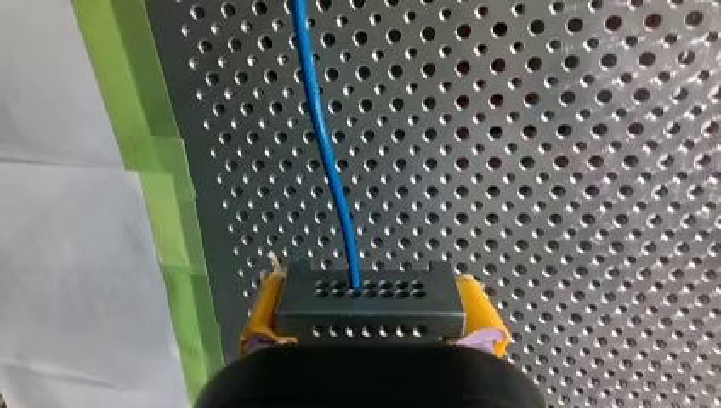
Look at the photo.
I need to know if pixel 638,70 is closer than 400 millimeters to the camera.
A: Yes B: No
A
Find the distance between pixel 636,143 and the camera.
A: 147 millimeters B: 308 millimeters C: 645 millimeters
B
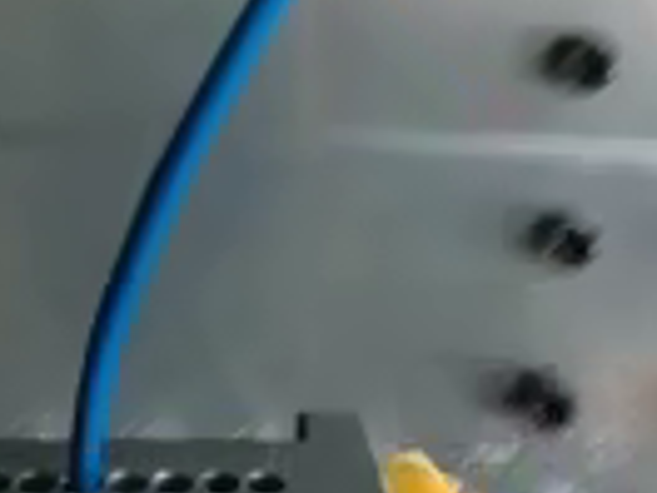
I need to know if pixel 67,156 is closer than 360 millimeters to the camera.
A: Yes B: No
A
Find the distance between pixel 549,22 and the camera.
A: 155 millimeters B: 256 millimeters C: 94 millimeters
B
